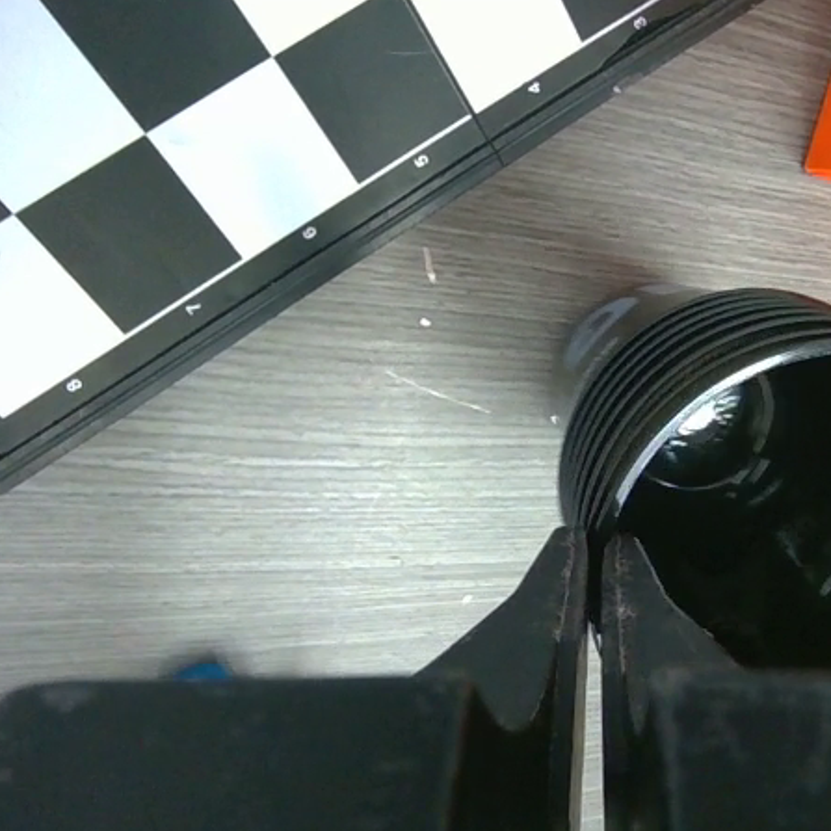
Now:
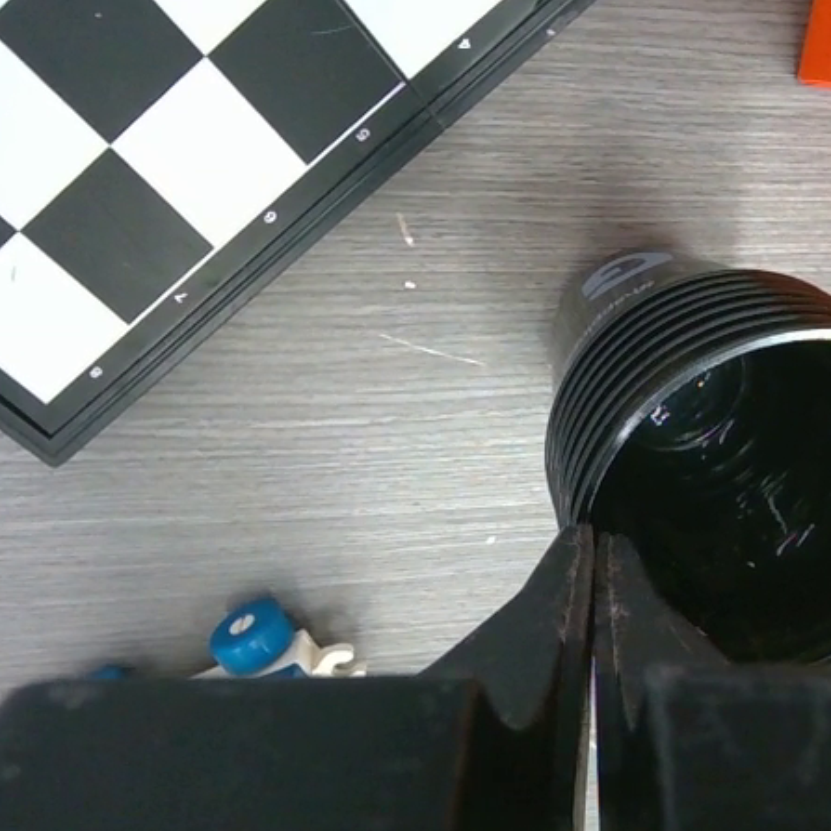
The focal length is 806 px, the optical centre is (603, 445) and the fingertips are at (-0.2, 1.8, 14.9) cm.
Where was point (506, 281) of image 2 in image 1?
[521, 328]
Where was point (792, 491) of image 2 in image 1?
[817, 539]
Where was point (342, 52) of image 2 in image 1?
[414, 76]
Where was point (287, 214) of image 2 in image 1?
[328, 232]
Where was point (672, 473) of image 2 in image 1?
[690, 510]
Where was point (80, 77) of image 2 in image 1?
[127, 56]
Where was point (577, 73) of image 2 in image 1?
[616, 134]
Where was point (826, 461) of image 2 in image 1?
out of view
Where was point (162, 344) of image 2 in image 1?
[160, 360]
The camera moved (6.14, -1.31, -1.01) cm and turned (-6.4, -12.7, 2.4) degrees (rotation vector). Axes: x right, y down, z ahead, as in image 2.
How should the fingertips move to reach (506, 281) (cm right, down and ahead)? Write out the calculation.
Match in image 1: (521, 328)
Lens distortion: small
Corrected for the turn = (521, 328) rotated by (6.4, 12.7, -2.4) degrees = (694, 233)
Disparity in x = 694 - 506 = 188 px
Pixels from centre = 694 - 603 = 91 px
Depth = (focal length * move right - pixels from centre * move ahead) / disparity = (806 * 6.14 - 91 * (-1.01)) / 188 = (4948.84 - (-91.91)) / 188 = 5040.75 / 188 = 26.8 cm
Right of the camera = (x - centre x) * depth / focal length = (506 - 603) * 26.8 / 806 = -3.2 cm
Down from the camera = (y - centre y) * depth / focal length = (281 - 445) * 26.8 / 806 = -5.5 cm
From the fingertips = (right, down, depth) - fingertips = (-3.2, -5.5, 26.8) - (-0.2, 1.8, 14.9) = (-3.0, -7.3, 11.9) cm
Would closing now pinch that exact spot? no
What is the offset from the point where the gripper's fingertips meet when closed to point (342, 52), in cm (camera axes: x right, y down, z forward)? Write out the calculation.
Match in image 1: (414, 76)
Lens distortion: small
Corrected for the turn = (414, 76) rotated by (6.4, 12.7, -2.4) degrees = (573, -21)
Disparity in x = 573 - 342 = 231 px
Pixels from centre = 573 - 603 = -30 px
Depth = (focal length * move right - pixels from centre * move ahead) / disparity = (806 * 6.14 - (-30) * (-1.01)) / 231 = (4948.84 - 30.3) / 231 = 4918.54 / 231 = 21.3 cm
Right of the camera ≈ -7.0 cm
Down from the camera ≈ -10.5 cm
From the fingertips = (right, down, depth) - fingertips = (-7.0, -10.5, 21.3) - (-0.2, 1.8, 14.9) = (-6.8, -12.3, 6.4) cm
Would closing now pinch that exact spot? no
